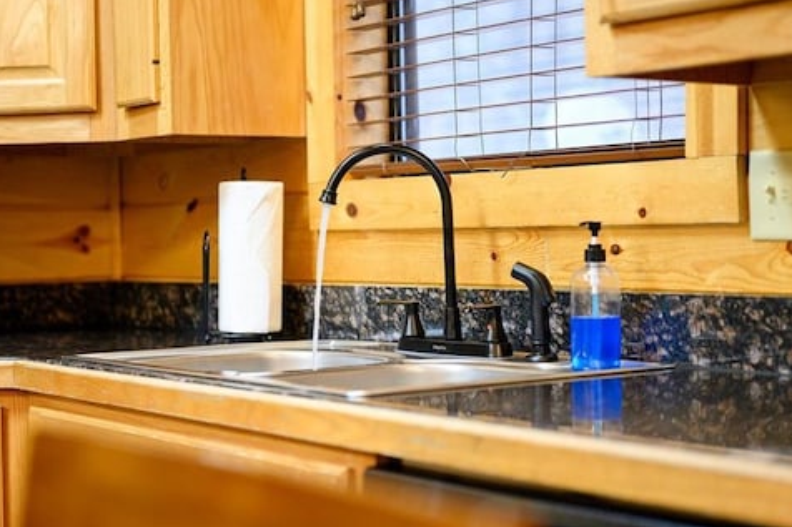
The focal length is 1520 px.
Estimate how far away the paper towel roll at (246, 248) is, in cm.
273.6
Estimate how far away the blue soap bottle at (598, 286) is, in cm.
207.4
